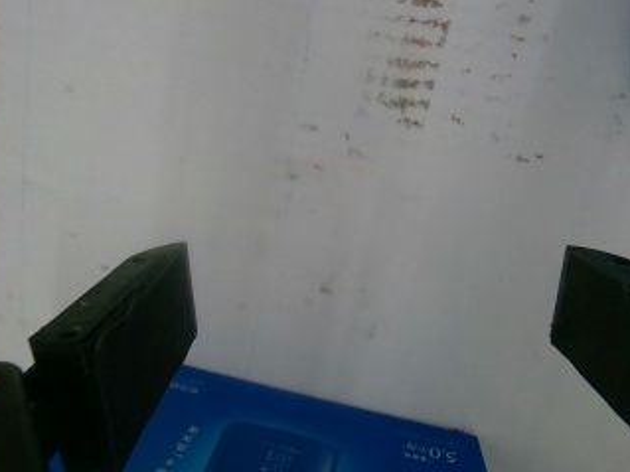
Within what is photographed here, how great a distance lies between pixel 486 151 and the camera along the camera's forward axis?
9.73 inches

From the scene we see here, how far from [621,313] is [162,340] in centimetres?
8.2

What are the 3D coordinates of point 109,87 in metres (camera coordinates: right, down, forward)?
(-0.130, -0.094, 0.276)

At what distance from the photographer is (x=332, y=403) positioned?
0.293 m

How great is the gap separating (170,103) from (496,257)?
22.4cm

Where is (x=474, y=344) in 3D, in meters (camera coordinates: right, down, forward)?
(0.103, 0.070, 0.272)

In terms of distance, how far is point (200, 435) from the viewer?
24.3 centimetres

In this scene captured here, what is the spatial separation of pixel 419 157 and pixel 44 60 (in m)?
0.246

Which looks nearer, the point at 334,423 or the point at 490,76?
the point at 490,76

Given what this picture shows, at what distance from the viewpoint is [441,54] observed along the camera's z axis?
24.1cm

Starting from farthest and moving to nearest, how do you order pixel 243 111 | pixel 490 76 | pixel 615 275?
pixel 243 111 → pixel 490 76 → pixel 615 275

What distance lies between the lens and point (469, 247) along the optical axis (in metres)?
0.260

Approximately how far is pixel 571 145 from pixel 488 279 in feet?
0.300

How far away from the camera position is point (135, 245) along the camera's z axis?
0.296m

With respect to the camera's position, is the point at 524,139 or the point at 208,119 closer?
the point at 524,139

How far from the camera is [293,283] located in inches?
11.13

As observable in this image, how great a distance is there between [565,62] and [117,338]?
262 mm

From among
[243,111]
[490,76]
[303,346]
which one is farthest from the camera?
[303,346]

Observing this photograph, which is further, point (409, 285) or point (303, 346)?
point (303, 346)

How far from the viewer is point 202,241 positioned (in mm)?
287

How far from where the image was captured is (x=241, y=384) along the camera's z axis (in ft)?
0.981

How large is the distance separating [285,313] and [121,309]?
0.222 m

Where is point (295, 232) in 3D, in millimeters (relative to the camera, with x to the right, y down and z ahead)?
(-12, -2, 275)
